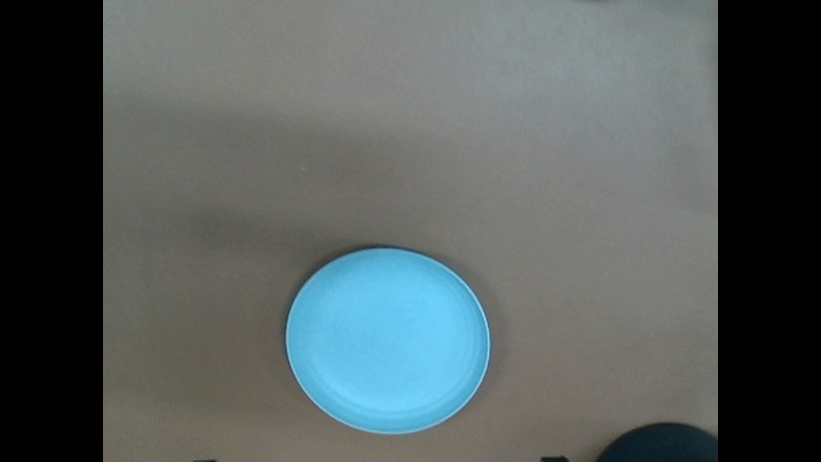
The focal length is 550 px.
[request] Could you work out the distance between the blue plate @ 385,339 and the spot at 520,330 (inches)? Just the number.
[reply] 5.4
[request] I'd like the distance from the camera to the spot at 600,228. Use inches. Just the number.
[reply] 20.1
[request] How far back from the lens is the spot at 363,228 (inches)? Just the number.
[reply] 20.6
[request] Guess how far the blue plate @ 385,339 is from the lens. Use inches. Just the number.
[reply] 21.6
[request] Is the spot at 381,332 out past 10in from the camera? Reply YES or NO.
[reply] YES.
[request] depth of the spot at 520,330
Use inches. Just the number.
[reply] 21.3
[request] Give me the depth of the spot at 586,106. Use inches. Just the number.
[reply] 19.1
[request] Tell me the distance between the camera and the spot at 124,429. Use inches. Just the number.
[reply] 23.5
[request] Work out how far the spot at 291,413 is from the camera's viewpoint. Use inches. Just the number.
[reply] 22.8
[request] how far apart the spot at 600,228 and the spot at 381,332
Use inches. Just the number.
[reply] 9.3
